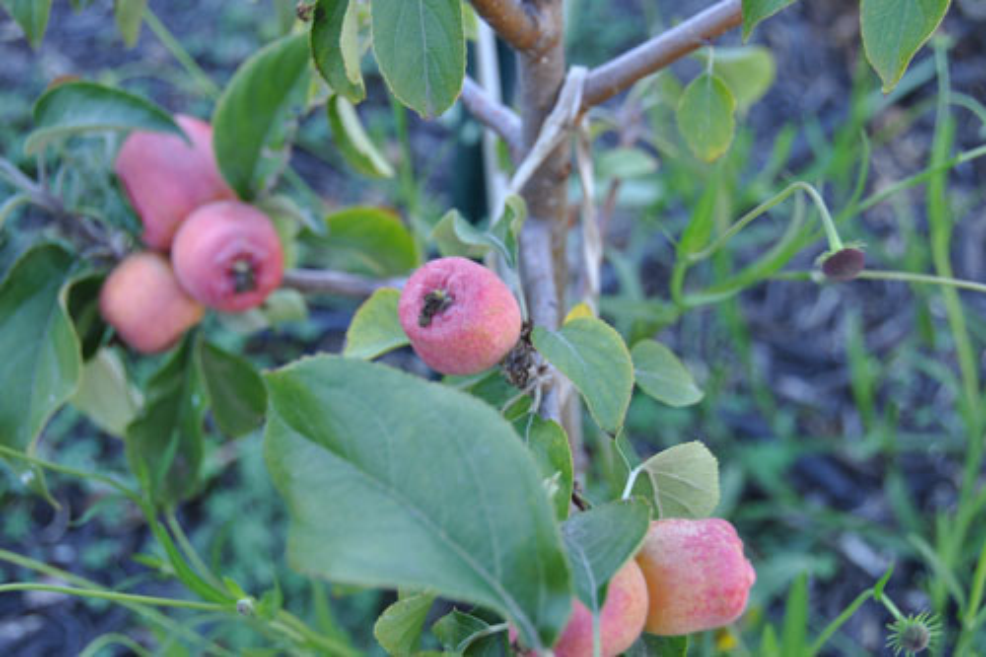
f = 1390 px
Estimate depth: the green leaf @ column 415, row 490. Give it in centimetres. 25.9 centimetres
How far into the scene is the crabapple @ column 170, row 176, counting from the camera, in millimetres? 398 millimetres
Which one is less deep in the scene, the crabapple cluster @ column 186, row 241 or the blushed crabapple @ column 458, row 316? the blushed crabapple
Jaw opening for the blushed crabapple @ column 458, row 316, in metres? 0.027 metres
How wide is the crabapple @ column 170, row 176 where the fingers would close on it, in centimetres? 3.5 centimetres
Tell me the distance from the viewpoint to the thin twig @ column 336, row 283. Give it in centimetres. 44.2 centimetres
